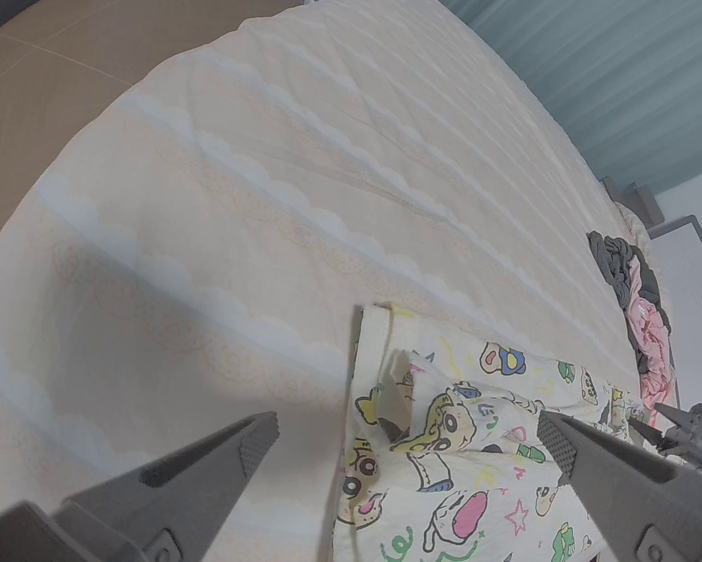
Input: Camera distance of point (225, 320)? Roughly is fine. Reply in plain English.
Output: Roughly 125 millimetres.
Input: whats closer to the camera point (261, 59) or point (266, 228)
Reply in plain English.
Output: Closer: point (266, 228)
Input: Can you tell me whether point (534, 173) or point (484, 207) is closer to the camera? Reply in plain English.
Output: The closer one is point (484, 207).
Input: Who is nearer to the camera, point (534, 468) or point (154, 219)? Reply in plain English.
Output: The nearer one is point (154, 219).
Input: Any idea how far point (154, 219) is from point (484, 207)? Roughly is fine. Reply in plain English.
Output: Roughly 285 millimetres.
